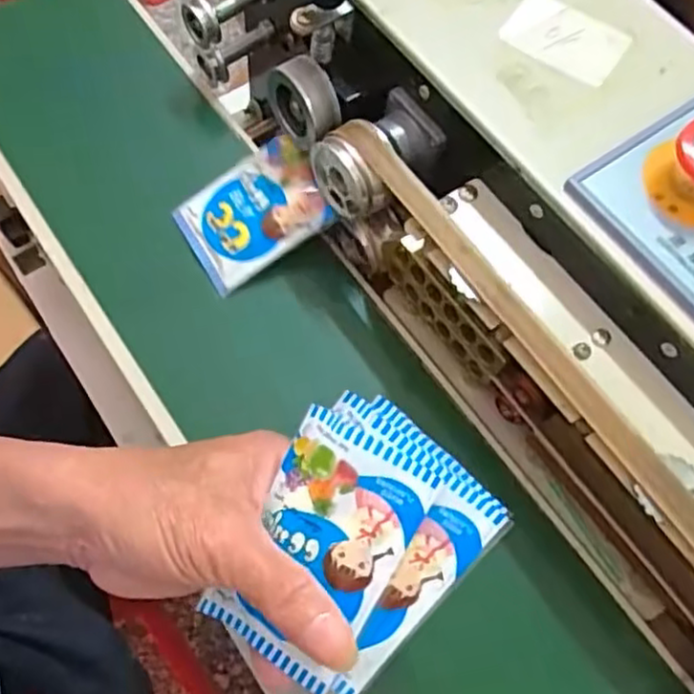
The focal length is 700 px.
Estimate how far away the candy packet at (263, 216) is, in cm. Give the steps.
Edges: (195, 256), (313, 175)
Physical span ≈ 8.7 cm
Span in pixels = √((313 - 195)² + (256 - 175)²) = 143 px
Depth = focal length · physical span / span in pixels = 700 · 8.7 / 143 = 42.6 cm
